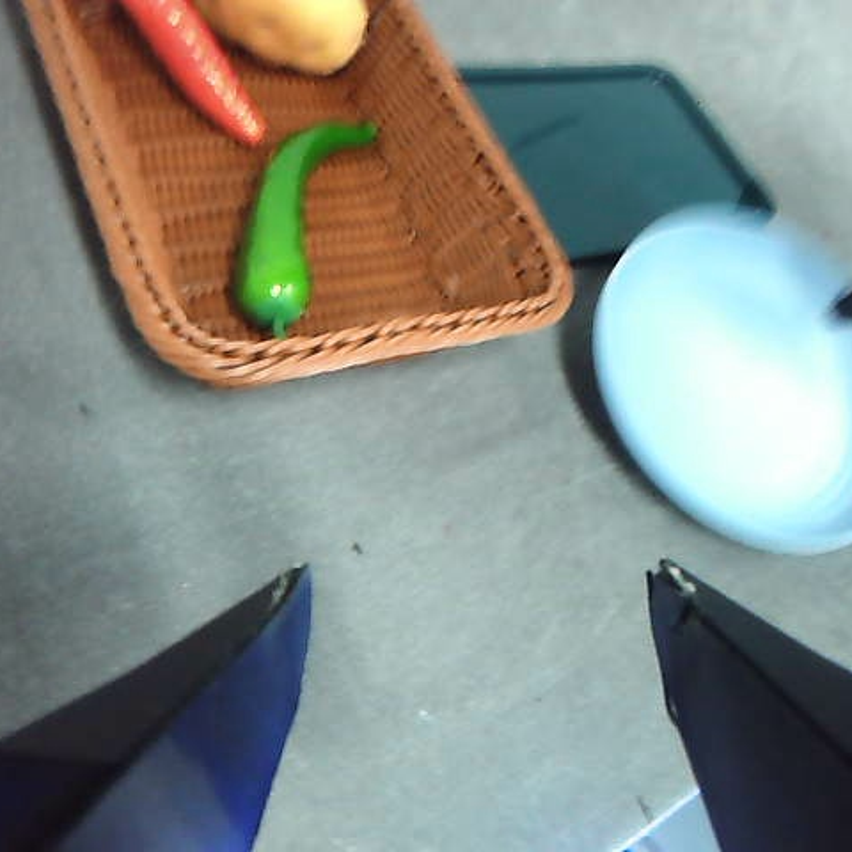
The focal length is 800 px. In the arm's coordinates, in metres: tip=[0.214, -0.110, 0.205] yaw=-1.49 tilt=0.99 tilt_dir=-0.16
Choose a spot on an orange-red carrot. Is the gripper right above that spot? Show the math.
Orange-red carrot: pixel (194, 68)
Going straight down, the gripper lands at: (293, 797)
Gap right in the picture ≈ -0.094 m
Gap up in the picture ≈ 0.305 m
Picture right, in the arm's axes = (cos(yaw), sin(yaw)) = (cos(-1.49), sin(-1.49)) = (0.081, -0.997)
Picture up, in the arm's axes = (-sin(yaw), cos(yaw)) = (0.997, 0.081)
Move = gap right · picture right + gap up · picture up = -0.094 · (0.081, -0.997) + 0.305 · (0.997, 0.081) = (0.296, 0.118) m
Goal = tip + move = (0.214, -0.110) + (0.296, 0.118) = (0.510, 0.008) m
Distance to move = √(0.296² + 0.118²) = 0.319 m
Lined up (within 0.02 m)? 0.319 ≥ 0.02, so no
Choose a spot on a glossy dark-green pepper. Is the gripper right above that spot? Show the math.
Glossy dark-green pepper: pixel (279, 247)
Going straight down, the gripper lands at: (293, 797)
Gap right in the picture ≈ -0.041 m
Gap up in the picture ≈ 0.205 m
Picture right, in the arm's axes = (cos(yaw), sin(yaw)) = (cos(-1.49), sin(-1.49)) = (0.081, -0.997)
Picture up, in the arm's axes = (-sin(yaw), cos(yaw)) = (0.997, 0.081)
Move = gap right · picture right + gap up · picture up = -0.041 · (0.081, -0.997) + 0.205 · (0.997, 0.081) = (0.201, 0.057) m
Goal = tip + move = (0.214, -0.110) + (0.201, 0.057) = (0.415, -0.053) m
Distance to move = √(0.201² + 0.057²) = 0.209 m
Lined up (within 0.02 m)? 0.209 ≥ 0.02, so no
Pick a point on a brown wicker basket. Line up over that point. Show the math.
Brown wicker basket: pixel (489, 322)
Going straight down, the gripper lands at: (293, 797)
Gap right in the picture ≈ 0.049 m
Gap up in the picture ≈ 0.178 m
Picture right, in the arm's axes = (cos(yaw), sin(yaw)) = (cos(-1.49), sin(-1.49)) = (0.081, -0.997)
Picture up, in the arm's axes = (-sin(yaw), cos(yaw)) = (0.997, 0.081)
Move = gap right · picture right + gap up · picture up = 0.049 · (0.081, -0.997) + 0.178 · (0.997, 0.081) = (0.181, -0.034) m
Goal = tip + move = (0.214, -0.110) + (0.181, -0.034) = (0.395, -0.144) m
Distance to move = √(0.181² + (-0.034)²) = 0.184 m
Lined up before moving (within 0.02 m)? 0.184 ≥ 0.02, so no
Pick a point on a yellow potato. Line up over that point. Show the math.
Yellow potato: pixel (284, 27)
Going straight down, the gripper lands at: (293, 797)
Gap right in the picture ≈ -0.058 m
Gap up in the picture ≈ 0.348 m
Picture right, in the arm's axes = (cos(yaw), sin(yaw)) = (cos(-1.49), sin(-1.49)) = (0.081, -0.997)
Picture up, in the arm's axes = (-sin(yaw), cos(yaw)) = (0.997, 0.081)
Move = gap right · picture right + gap up · picture up = -0.058 · (0.081, -0.997) + 0.348 · (0.997, 0.081) = (0.342, 0.086) m
Goal = tip + move = (0.214, -0.110) + (0.342, 0.086) = (0.556, -0.024) m
Distance to move = √(0.342² + 0.086²) = 0.353 m
Lined up before moving (within 0.02 m)? 0.353 ≥ 0.02, so no
